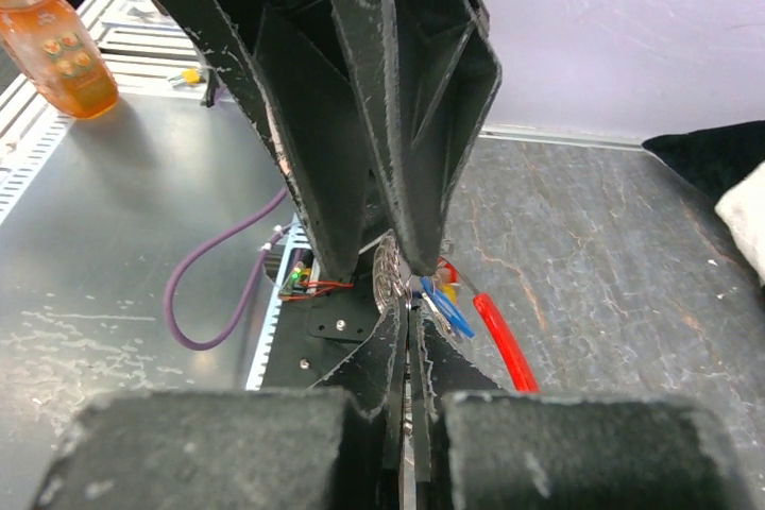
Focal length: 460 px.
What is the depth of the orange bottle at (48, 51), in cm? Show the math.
Actual size ≈ 9.2 cm
Edges: (23, 71), (82, 26)
Size in pixels = sqrt((82 - 23)^2 + (71 - 26)^2) = 74 px
Depth = focal length * actual size / size in pixels = 460 * 9.2 / 74 = 57.2 cm
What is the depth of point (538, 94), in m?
0.683
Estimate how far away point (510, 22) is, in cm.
59.8
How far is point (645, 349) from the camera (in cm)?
48.6
